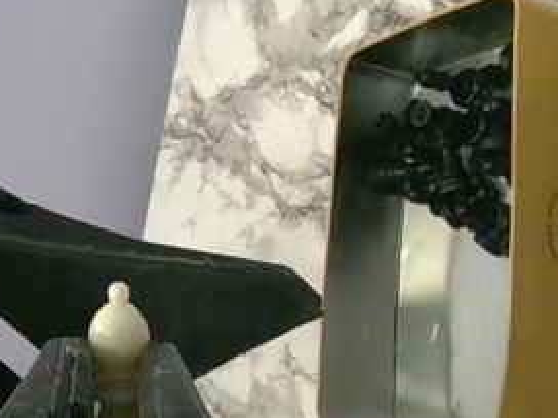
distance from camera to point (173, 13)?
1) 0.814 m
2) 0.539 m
1
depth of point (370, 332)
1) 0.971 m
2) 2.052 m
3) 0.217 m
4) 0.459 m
4
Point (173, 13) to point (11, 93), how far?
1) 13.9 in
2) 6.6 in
2
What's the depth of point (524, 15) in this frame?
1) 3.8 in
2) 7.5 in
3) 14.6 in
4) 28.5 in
3
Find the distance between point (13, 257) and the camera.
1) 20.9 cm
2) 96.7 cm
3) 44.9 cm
1
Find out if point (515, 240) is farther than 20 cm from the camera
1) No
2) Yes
2
